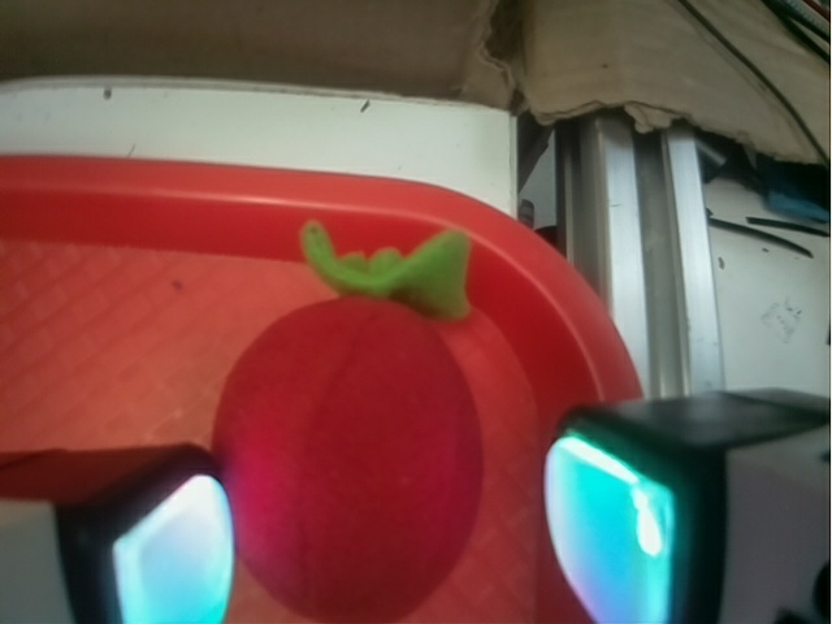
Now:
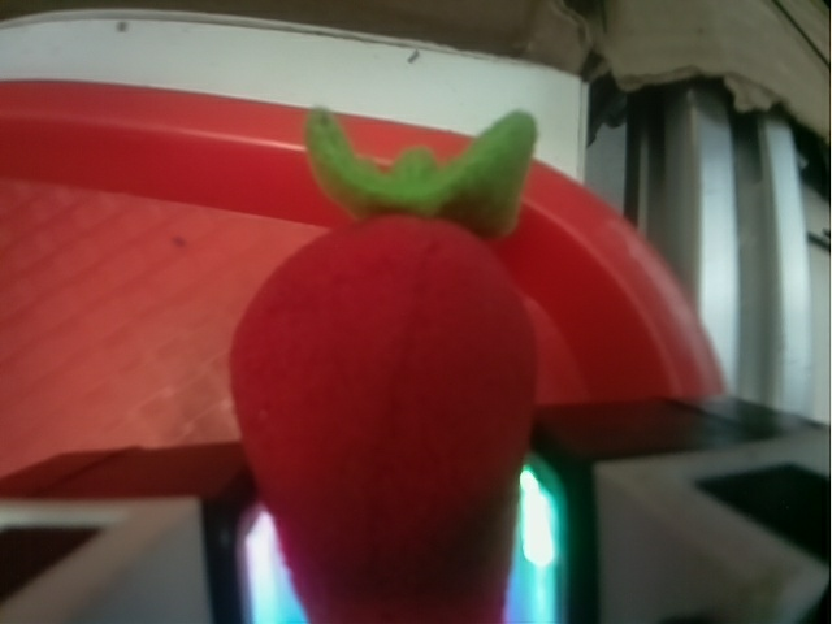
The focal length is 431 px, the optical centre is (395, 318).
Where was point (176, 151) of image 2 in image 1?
[169, 210]
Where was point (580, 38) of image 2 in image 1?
[504, 80]
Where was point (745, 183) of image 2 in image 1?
[653, 191]
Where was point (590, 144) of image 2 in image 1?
[522, 165]
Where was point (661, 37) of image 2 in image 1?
[570, 75]
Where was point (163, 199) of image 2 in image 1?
[160, 249]
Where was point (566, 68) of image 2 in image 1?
[496, 105]
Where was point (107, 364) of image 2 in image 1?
[125, 393]
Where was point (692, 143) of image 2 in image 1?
[600, 165]
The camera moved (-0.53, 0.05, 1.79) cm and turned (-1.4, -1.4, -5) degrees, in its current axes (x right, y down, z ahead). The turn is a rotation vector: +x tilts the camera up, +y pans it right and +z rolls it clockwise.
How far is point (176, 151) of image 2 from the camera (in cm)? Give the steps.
Same point in image 1: (169, 210)
Lens distortion: small
Corrected for the turn = (169, 210) rotated by (1.4, 1.4, 5) degrees = (191, 181)
Parallax in y = 181 − 151 = 30 px
Pixels from centre = 181 − 318 = -137 px
Depth = (focal length × move down − pixels from centre × move ahead) ÷ parallax = (431 × 0.05 − (-137) × 1.79) ÷ 30 = (21.55 − (-245.23)) ÷ 30 = 266.78 ÷ 30 = 8.9 cm
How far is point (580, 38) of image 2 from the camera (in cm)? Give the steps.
Same point in image 1: (504, 80)
Lens distortion: too large to triangulate
Estimated depth ≈ 10.2 cm
